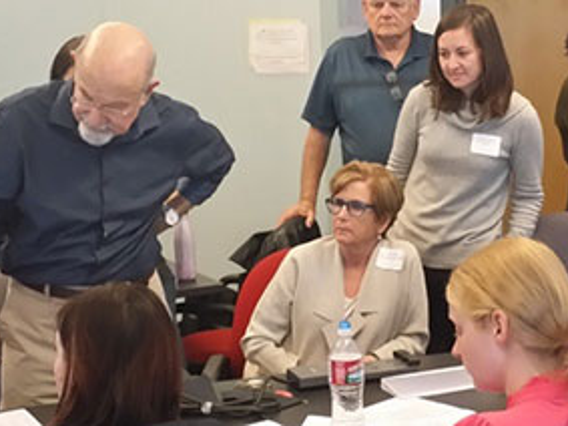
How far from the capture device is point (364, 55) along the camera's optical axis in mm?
4214

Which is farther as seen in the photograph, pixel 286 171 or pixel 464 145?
pixel 286 171

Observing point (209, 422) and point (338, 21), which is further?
point (338, 21)

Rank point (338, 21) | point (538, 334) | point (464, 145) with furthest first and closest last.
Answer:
point (338, 21) → point (464, 145) → point (538, 334)

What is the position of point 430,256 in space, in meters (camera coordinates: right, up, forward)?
(0.45, -0.13, 3.70)

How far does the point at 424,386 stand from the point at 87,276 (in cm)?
88

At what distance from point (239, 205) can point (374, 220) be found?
2724mm

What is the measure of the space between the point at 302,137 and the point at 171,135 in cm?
300

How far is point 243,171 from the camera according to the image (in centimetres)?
599

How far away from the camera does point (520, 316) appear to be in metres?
1.93

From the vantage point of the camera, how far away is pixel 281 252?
3.70 metres

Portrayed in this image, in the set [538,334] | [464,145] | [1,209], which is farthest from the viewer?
[464,145]

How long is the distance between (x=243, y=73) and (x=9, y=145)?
10.3 ft

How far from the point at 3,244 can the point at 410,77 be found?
175 cm

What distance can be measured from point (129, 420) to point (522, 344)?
68 cm

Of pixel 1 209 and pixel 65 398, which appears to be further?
pixel 1 209

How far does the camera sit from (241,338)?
11.2 feet

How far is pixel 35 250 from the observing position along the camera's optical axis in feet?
9.66

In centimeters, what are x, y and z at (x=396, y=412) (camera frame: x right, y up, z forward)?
(24, -42, 253)

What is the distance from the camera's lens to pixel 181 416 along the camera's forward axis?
2433 mm

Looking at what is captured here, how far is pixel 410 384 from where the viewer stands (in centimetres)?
273

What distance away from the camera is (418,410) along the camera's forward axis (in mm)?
2542

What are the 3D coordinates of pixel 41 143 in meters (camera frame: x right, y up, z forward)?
(-0.57, 0.16, 2.86)
